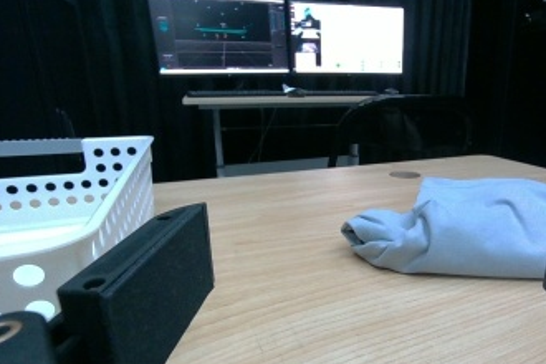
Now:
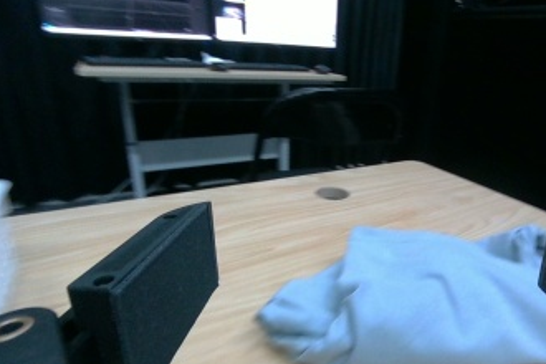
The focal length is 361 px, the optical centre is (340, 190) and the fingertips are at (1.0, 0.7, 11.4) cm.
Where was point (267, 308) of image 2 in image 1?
[352, 220]
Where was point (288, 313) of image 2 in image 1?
[370, 224]
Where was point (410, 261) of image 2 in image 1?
[478, 195]
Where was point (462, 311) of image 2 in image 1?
[529, 226]
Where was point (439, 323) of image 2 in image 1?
[508, 232]
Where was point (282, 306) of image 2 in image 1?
[365, 219]
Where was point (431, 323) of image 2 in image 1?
[500, 231]
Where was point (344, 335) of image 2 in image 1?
[420, 235]
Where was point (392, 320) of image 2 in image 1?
[464, 224]
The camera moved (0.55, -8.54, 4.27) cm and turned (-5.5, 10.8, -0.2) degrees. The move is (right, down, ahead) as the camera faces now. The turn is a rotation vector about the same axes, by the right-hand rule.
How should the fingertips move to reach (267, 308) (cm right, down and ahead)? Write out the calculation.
In image 1: (352, 220)
Lens distortion: small
With the camera's turn undone = (352, 220) rotated by (5.5, -10.8, 0.2) degrees = (283, 185)
Shift in y = 185 - 308 = -123 px
Pixels from centre = 185 - 190 = -5 px
Depth = (focal length * move down - pixels from centre * move ahead) / shift = (361 * (-8.54) - (-5) * 4.27) / (-123) = (-3082.94 - (-21.35)) / (-123) = -3061.59 / (-123) = 24.9 cm
Right of the camera = (x - centre x) * depth / focal length = (267 - 340) * 24.9 / 361 = -5.0 cm
Down from the camera = (y - centre y) * depth / focal length = (308 - 190) * 24.9 / 361 = 8.1 cm
From the fingertips = (right, down, depth) - fingertips = (-5.0, 8.1, 24.9) - (1.0, 0.7, 11.4) = (-6.0, 7.4, 13.5) cm
If I closed now, would that point be between the fingertips? no
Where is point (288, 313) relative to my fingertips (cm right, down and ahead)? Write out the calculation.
In image 1: (370, 224)
Lens distortion: small
With the camera's turn undone = (370, 224) rotated by (5.5, -10.8, 0.2) degrees = (302, 189)
Shift in y = 189 - 313 = -124 px
Pixels from centre = 189 - 190 = -1 px
Depth = (focal length * move down - pixels from centre * move ahead) / shift = (361 * (-8.54) - (-1) * 4.27) / (-124) = (-3082.94 - (-4.27)) / (-124) = -3078.67 / (-124) = 24.8 cm
Right of the camera = (x - centre x) * depth / focal length = (288 - 340) * 24.8 / 361 = -3.6 cm
Down from the camera = (y - centre y) * depth / focal length = (313 - 190) * 24.8 / 361 = 8.4 cm
From the fingertips = (right, down, depth) - fingertips = (-3.6, 8.4, 24.8) - (1.0, 0.7, 11.4) = (-4.6, 7.7, 13.4) cm
If I closed now, would that point be between the fingertips? no
